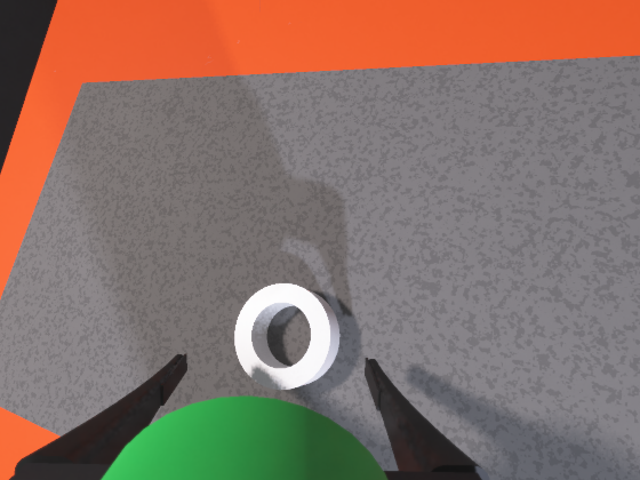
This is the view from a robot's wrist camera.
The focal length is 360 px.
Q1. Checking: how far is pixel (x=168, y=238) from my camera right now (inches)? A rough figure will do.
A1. 9 in.

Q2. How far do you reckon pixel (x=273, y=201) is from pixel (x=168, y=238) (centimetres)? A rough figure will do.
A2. 8 cm.

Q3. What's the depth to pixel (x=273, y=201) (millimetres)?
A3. 219 mm.

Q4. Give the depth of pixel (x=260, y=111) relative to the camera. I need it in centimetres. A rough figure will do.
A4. 24 cm.

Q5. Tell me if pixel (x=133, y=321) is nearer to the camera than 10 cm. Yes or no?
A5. No.

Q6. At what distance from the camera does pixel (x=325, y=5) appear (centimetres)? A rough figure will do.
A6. 25 cm.

